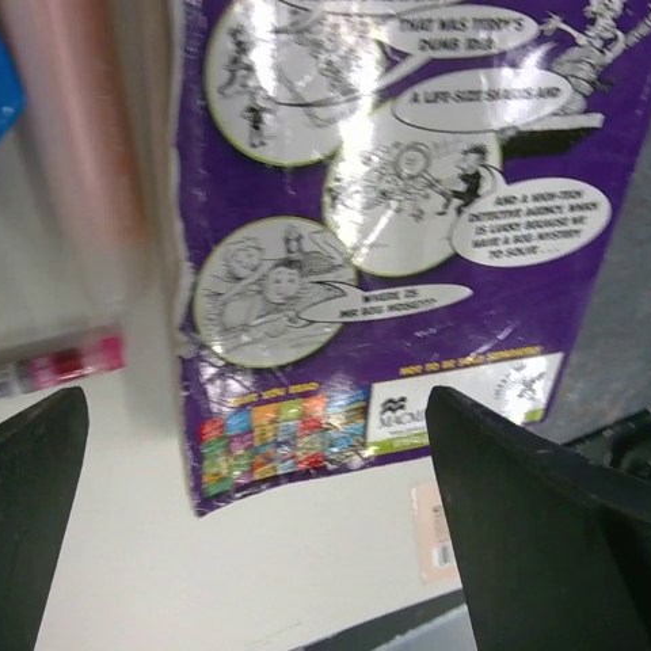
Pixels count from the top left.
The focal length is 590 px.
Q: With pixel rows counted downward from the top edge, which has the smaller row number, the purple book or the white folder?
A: the purple book
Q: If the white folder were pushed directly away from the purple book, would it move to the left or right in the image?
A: left
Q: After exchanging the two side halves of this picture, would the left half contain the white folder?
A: no
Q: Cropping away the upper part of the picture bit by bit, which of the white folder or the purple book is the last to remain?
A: the white folder
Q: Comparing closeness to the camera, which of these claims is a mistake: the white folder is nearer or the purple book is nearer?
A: the white folder is nearer
